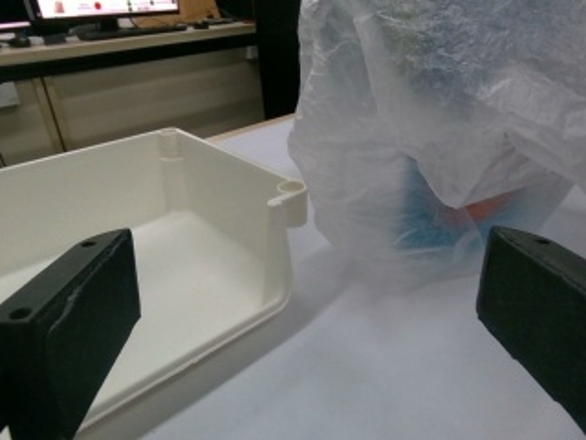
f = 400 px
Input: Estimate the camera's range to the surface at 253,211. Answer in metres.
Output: 0.298 metres or so.
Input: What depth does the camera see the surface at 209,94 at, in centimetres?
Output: It's roughly 182.8 centimetres from the lens.
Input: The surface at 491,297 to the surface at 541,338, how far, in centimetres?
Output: They're about 1.4 centimetres apart.
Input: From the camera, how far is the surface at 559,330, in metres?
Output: That's 0.072 metres.
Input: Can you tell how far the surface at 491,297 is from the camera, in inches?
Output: 3.5 inches.
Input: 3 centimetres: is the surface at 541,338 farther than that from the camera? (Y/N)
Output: Y
